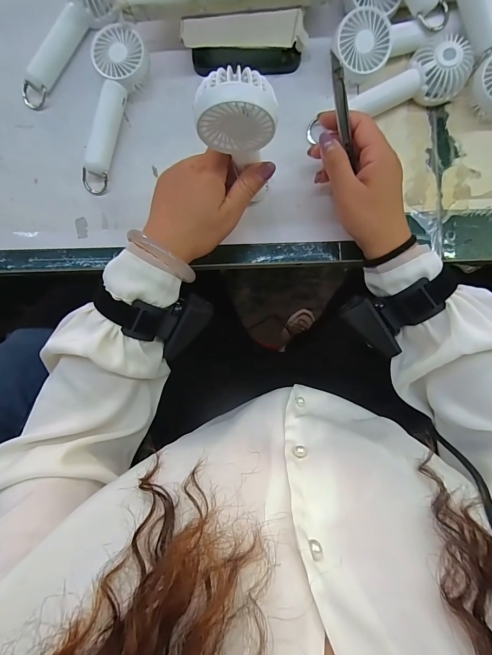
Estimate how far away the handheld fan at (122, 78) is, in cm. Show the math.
Opposite edges: (115, 22), (103, 193)
True span: about 18.6 cm
Span in pixels = sqrt((115 - 103)^2 + (193 - 22)^2) = 171 px
Focal length: about 320 px
Depth = focal length * true span / span in pixels = 320 * 18.6 / 171 = 34.8 cm
